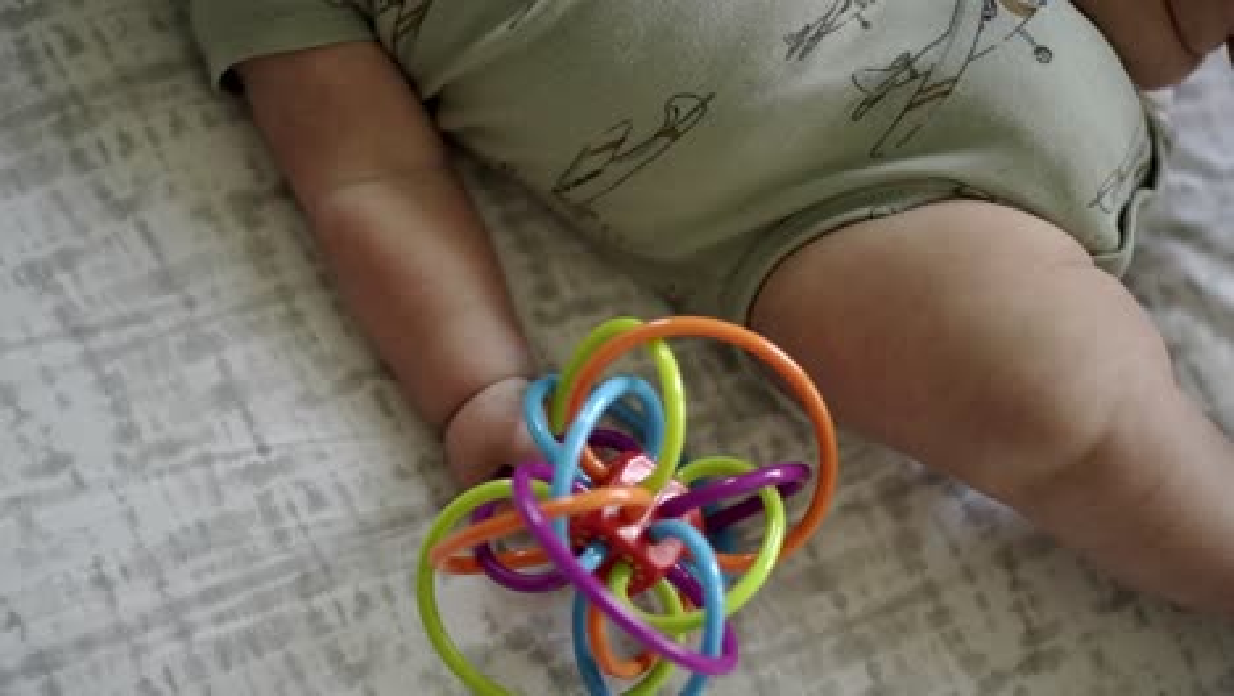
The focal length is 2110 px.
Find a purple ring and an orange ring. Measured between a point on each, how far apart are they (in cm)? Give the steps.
Purple ring: pixel (602, 591), depth ≈ 55.3 cm
Orange ring: pixel (771, 359), depth ≈ 57.6 cm
Difference across the image ≈ 7.6 cm
Depth difference = 57.6 - 55.3 = 2.3 cm
Distance = √(difference across the image² + depth difference²) = √(7.6² + 2.3²) = 7.9 cm
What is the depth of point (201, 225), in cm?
74.9
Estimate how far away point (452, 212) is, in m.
0.740
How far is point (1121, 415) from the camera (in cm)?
68.7
